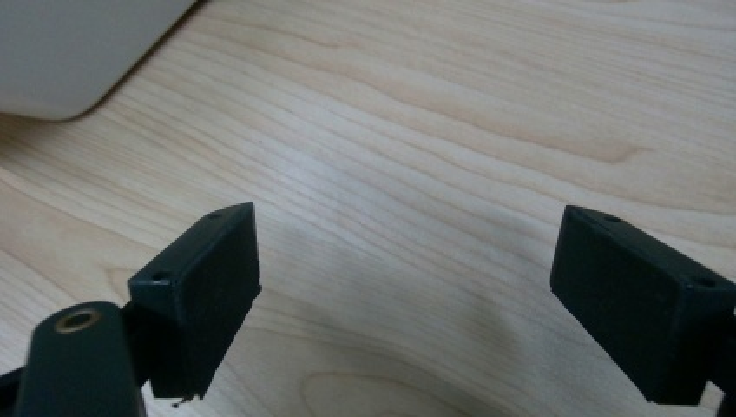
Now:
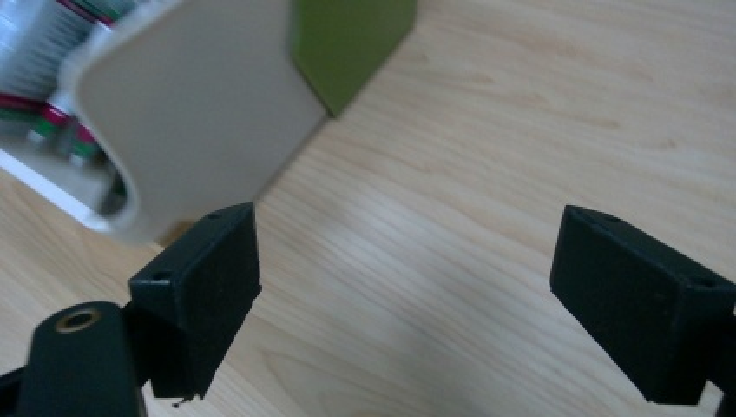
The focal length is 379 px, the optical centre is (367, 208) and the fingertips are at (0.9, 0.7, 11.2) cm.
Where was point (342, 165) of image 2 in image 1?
[228, 48]
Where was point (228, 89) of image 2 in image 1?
out of view
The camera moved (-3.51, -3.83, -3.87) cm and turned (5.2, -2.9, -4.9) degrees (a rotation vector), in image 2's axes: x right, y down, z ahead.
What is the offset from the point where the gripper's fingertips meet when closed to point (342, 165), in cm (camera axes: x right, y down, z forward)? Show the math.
In image 1: (228, 48)
Lens distortion: small
Corrected for the turn = (228, 48) rotated by (-5.2, 2.9, 4.9) degrees = (266, 79)
Shift in y = 79 - 165 = -86 px
Pixels from centre = 79 - 208 = -129 px
Depth = (focal length × move down - pixels from centre × move ahead) / shift = (379 × (-3.83) - (-129) × (-3.87)) / (-86) = (-1451.57 - 499.23) / (-86) = -1950.8 / (-86) = 22.7 cm
Right of the camera = (x - centre x) × depth / focal length = (342 - 367) × 22.7 / 379 = -1.5 cm
Down from the camera = (y - centre y) × depth / focal length = (165 - 208) × 22.7 / 379 = -2.6 cm
Offset = (right, down, depth) - fingertips = (-1.5, -2.6, 22.7) - (0.9, 0.7, 11.2) = (-2.4, -3.3, 11.5) cm
Between the fingers? no
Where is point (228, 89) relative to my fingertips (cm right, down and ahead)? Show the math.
In image 1: out of view, so can't triangulate
Estimated depth ≈ 15.4 cm
Right of the camera = (x - centre x) × depth / focal length = (228 - 367) × 15.4 / 379 = -5.6 cm
Down from the camera = (y - centre y) × depth / focal length = (89 - 208) × 15.4 / 379 = -4.8 cm
Offset = (right, down, depth) - fingertips = (-5.6, -4.8, 15.4) - (0.9, 0.7, 11.2) = (-6.5, -5.5, 4.2) cm
Between the fingers? no
